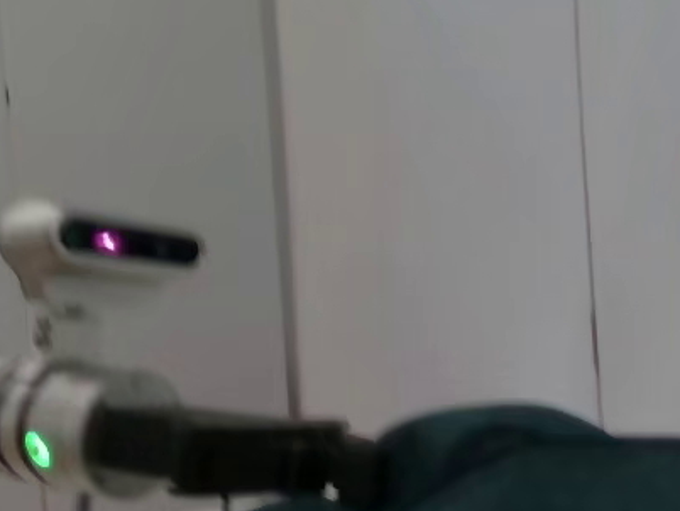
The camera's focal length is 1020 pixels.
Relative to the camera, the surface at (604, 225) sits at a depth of 73.8 cm.
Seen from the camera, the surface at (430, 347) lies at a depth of 104.0 cm.
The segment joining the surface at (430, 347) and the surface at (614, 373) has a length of 31.1 cm.
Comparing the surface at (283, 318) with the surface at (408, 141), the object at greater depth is the surface at (283, 318).
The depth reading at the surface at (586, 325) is 77.6 cm.
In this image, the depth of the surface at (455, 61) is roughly 91.5 cm.
